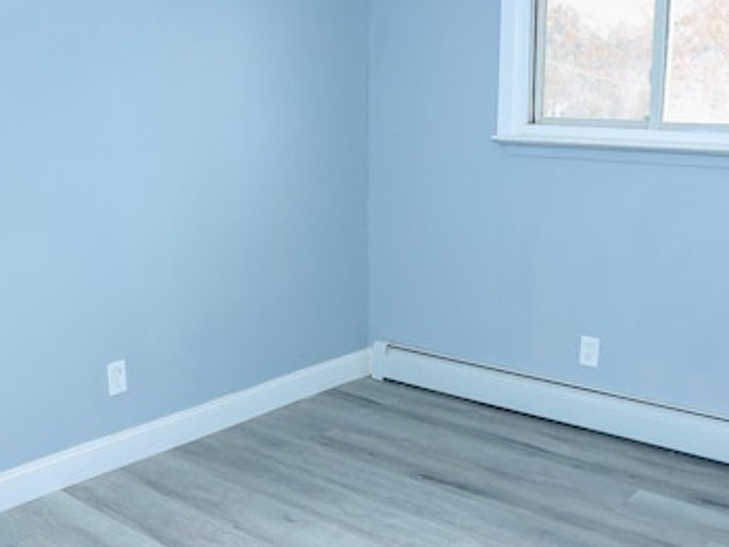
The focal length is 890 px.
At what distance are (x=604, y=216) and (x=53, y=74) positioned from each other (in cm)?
218

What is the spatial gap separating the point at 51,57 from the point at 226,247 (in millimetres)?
1085

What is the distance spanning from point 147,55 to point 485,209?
5.27 feet

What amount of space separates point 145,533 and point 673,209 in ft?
7.44

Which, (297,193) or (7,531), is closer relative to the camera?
(7,531)

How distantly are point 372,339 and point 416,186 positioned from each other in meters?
0.82

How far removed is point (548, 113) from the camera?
3850 millimetres

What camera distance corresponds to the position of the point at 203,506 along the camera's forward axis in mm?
3078

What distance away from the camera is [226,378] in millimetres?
3760

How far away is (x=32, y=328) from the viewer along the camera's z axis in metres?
3.01

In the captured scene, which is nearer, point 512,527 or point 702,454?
point 512,527

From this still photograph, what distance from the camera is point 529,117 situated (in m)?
3.86

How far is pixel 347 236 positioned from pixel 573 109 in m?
1.19

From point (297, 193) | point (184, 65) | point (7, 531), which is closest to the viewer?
point (7, 531)

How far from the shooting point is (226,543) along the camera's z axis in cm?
283

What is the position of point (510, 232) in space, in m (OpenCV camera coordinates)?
(0.63, -0.18, 3.91)

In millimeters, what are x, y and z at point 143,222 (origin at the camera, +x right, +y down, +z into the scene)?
(-839, -194, 3325)

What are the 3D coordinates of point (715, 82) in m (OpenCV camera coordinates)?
(1.30, -0.71, 3.39)

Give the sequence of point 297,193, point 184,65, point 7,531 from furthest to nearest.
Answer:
point 297,193 > point 184,65 > point 7,531

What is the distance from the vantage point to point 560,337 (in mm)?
3851

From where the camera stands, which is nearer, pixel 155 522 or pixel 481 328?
pixel 155 522

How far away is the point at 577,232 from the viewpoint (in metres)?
3.73

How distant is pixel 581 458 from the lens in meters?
3.55
